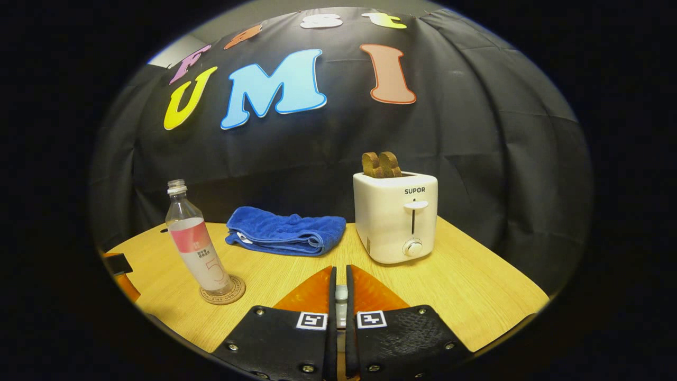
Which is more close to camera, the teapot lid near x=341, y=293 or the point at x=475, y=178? teapot lid near x=341, y=293
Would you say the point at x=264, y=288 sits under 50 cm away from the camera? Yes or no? Yes
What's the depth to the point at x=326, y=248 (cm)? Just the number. 32.5
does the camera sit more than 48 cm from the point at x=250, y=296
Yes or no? No
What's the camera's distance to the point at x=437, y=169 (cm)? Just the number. 47.7
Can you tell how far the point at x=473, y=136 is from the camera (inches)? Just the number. 15.1
